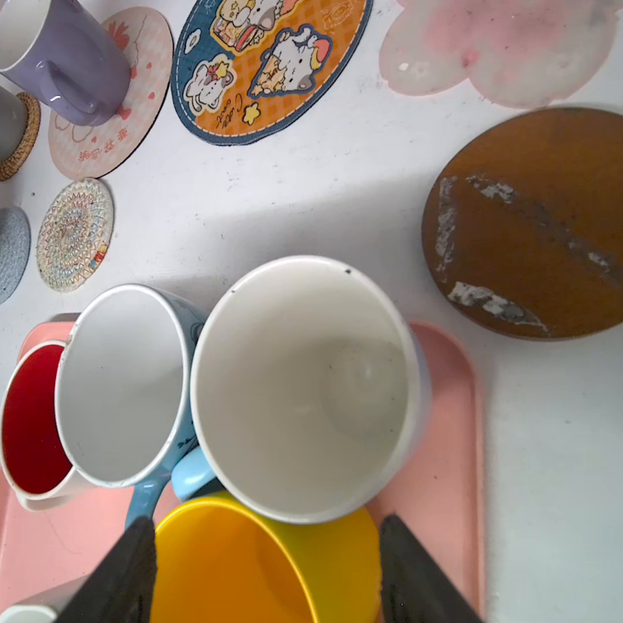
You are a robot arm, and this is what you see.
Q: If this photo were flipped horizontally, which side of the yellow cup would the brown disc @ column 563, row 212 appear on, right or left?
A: Left
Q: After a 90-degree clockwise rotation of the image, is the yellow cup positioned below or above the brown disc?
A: Above
